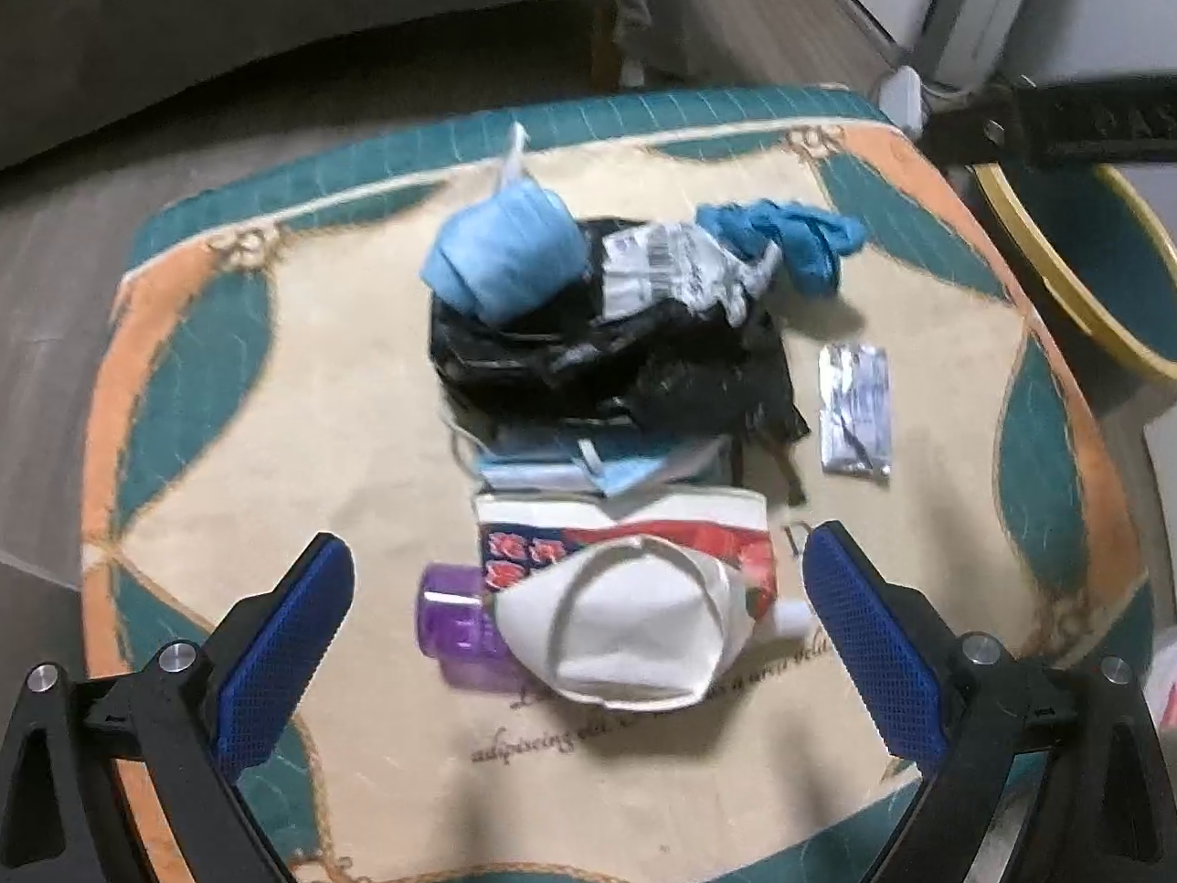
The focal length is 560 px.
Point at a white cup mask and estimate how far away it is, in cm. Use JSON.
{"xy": [625, 633], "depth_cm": 12.8}
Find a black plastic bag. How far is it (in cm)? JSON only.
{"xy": [616, 359], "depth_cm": 17.5}
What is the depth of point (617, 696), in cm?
12.9
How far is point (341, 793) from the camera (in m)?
0.142
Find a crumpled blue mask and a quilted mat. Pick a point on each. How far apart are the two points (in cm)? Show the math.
Crumpled blue mask: pixel (502, 254), depth ~ 18.5 cm
Quilted mat: pixel (231, 431), depth ~ 20.8 cm
Offset across the image ~ 14.0 cm
Depth offset = 20.8 - 18.5 = 2.3 cm
Distance = sqrt(offset across the image**2 + depth offset**2) = sqrt(14.0**2 + 2.3**2) = 14.2 cm
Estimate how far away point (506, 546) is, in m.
0.161
